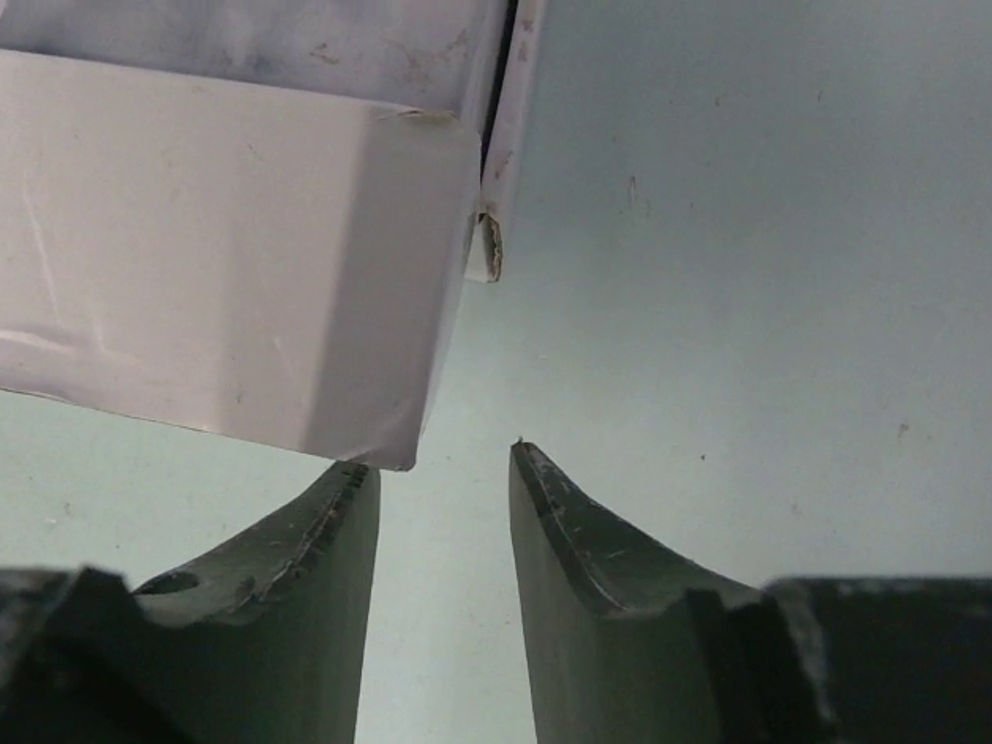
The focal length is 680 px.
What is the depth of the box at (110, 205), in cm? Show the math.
Actual size ≈ 5.9 cm
Edges: (80, 404), (132, 68)
Size in the image = √((132 - 80)² + (404 - 68)²) = 340 px
Depth = focal length · actual size / size in the image = 680 · 5.9 / 340 = 11.8 cm
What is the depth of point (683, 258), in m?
0.205
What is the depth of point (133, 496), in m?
0.216
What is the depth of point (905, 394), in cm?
19.5
